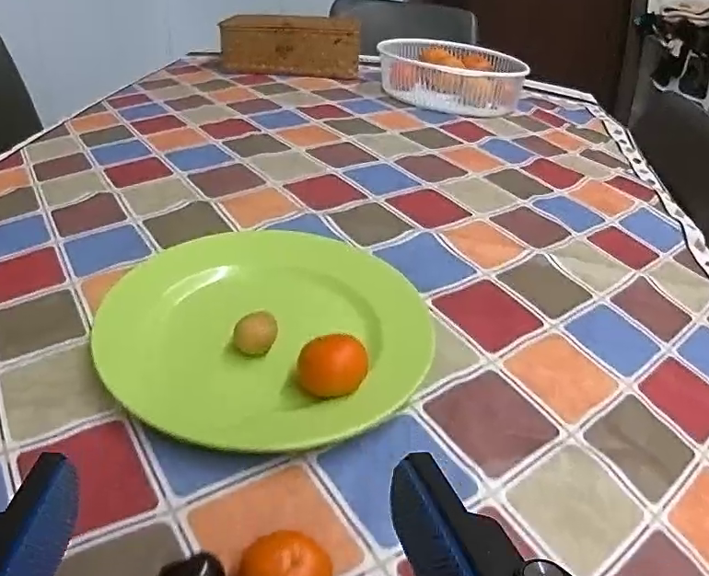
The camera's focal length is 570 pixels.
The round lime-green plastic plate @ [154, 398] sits 11.8 inches from the camera.
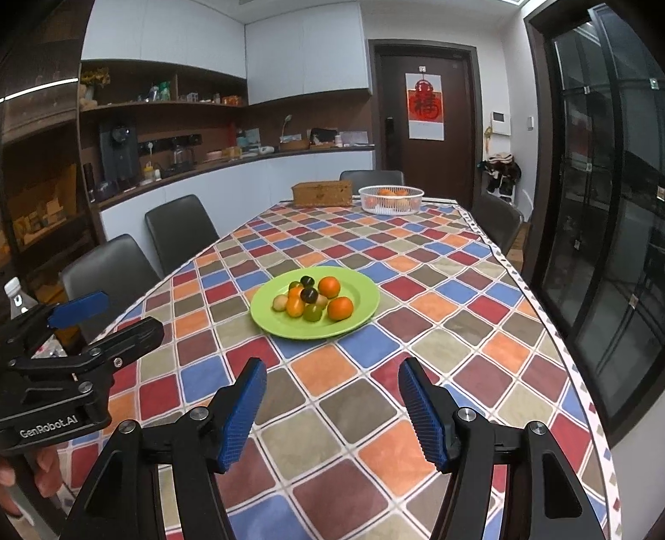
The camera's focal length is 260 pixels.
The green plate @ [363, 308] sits 16.3 inches from the camera.
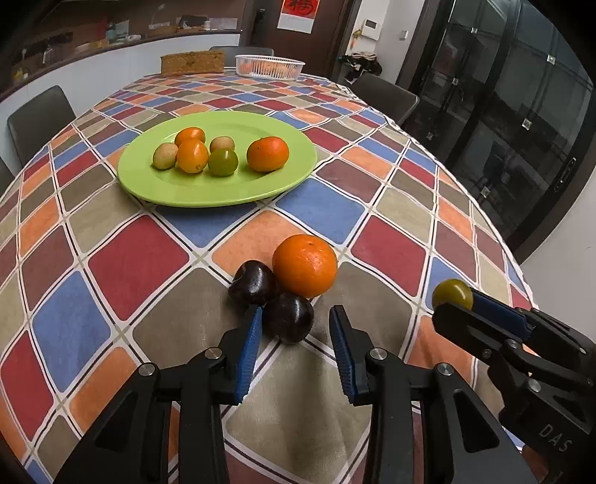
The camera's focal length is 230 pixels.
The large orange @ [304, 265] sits 4.9 inches from the camera.
